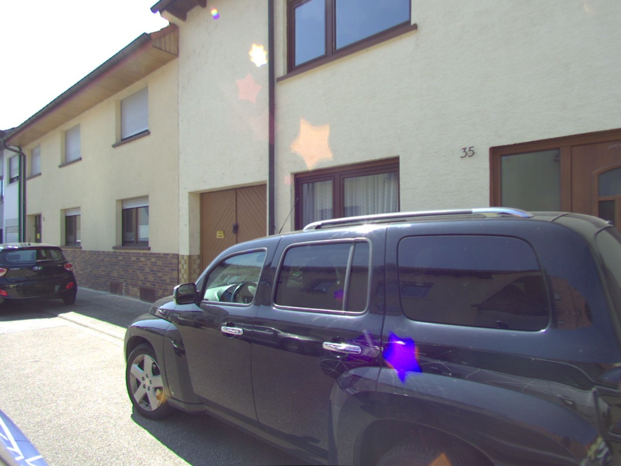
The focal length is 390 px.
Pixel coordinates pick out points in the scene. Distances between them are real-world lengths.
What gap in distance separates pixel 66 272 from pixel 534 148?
9.45 meters

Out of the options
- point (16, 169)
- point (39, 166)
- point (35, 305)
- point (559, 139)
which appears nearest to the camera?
point (559, 139)

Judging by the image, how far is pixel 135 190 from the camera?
388 inches

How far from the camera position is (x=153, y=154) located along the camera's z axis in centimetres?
922

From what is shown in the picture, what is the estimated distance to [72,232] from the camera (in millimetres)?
13405

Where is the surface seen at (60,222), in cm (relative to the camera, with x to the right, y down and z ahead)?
(-882, -37, 1366)

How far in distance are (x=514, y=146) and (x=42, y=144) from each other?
16.7 metres

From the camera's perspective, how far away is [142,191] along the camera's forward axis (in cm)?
962

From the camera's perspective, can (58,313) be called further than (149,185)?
No

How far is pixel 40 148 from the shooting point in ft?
49.6

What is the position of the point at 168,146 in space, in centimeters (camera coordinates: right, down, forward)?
(-324, -191, 881)

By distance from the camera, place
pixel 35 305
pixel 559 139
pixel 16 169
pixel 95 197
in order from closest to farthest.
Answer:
pixel 559 139 < pixel 35 305 < pixel 95 197 < pixel 16 169

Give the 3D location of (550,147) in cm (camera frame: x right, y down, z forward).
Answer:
(248, -86, 400)

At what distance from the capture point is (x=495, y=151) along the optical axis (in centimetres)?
427

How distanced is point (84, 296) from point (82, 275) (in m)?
1.85

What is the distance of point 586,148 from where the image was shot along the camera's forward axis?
3.78 m

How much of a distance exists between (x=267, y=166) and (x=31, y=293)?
238 inches

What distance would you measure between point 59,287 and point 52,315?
805mm

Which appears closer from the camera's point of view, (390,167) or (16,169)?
(390,167)

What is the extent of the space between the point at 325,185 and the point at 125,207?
6.69 meters

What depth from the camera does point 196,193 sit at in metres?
8.42

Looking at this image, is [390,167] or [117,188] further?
[117,188]

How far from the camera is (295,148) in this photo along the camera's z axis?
6.17 metres
